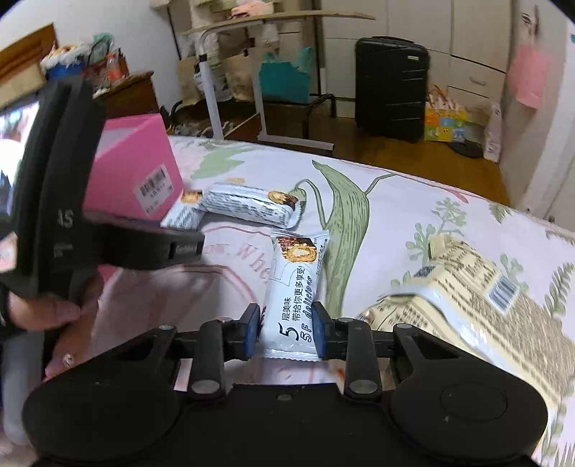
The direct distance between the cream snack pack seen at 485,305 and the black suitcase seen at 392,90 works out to 129.2 cm.
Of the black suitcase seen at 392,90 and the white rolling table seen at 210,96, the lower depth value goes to the white rolling table.
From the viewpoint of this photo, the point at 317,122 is 142.6 cm away.
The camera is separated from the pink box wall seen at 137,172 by 23.2 cm.
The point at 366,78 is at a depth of 107.0 cm.
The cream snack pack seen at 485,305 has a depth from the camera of 13.2 cm.
